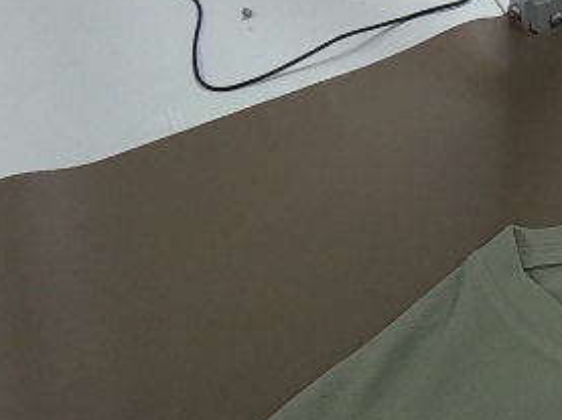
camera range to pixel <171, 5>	84.2 centimeters
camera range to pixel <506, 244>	45.1 centimeters
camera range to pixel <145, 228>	52.8 centimeters
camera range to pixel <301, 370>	44.4 centimeters
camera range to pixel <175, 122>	74.2 centimeters
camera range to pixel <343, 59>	74.2 centimeters
